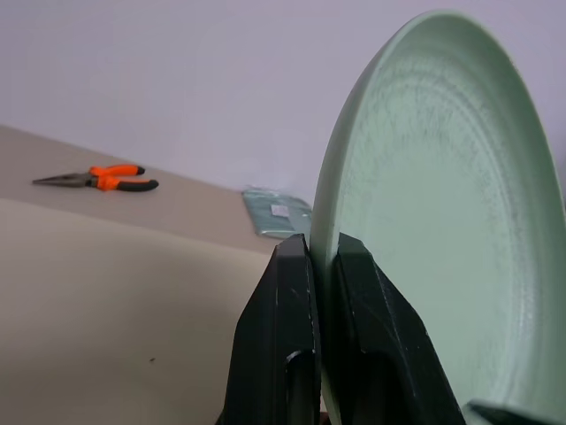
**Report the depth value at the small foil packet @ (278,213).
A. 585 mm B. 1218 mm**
A

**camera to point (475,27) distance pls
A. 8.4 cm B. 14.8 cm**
B

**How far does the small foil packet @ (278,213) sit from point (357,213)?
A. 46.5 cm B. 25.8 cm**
A

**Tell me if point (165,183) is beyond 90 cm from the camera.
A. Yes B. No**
B

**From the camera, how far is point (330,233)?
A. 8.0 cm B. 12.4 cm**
A

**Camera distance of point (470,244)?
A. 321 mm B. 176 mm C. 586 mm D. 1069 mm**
B

